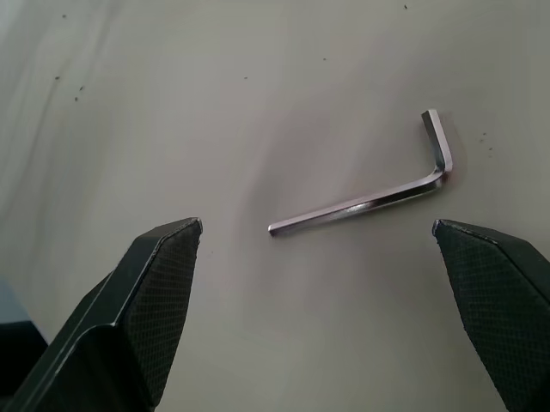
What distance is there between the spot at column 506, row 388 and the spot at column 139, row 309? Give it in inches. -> 3.0
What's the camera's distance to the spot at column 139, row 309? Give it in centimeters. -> 6.2
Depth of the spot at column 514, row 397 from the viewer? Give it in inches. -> 2.6
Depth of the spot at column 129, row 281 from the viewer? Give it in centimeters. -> 6.4
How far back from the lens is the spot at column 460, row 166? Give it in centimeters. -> 10.9
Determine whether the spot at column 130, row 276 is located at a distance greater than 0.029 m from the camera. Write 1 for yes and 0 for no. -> 1
